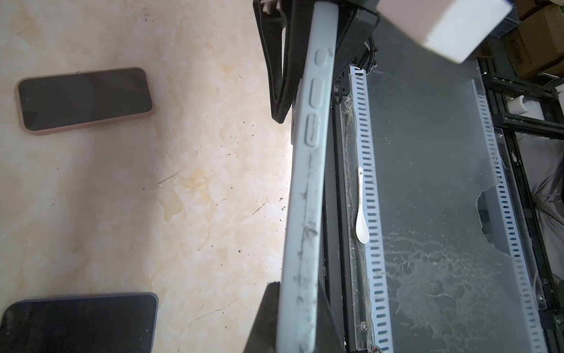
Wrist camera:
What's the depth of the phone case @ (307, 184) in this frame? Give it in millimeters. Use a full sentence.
Measured from the camera, the phone case @ (307, 184) is 72 millimeters away.
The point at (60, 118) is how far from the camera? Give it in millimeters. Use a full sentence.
The camera is separated from the point at (60, 118) by 307 millimeters.
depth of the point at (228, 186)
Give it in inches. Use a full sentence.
The camera is separated from the point at (228, 186) by 14.1 inches.
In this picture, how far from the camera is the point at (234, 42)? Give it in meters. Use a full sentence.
Along the camera's viewing axis, the point at (234, 42) is 0.411 meters out.
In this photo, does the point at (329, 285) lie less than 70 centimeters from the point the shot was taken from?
Yes.
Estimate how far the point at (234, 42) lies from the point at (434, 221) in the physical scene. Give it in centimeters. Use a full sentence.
Between the point at (434, 221) and the point at (234, 42), the distance is 50.2 centimeters.
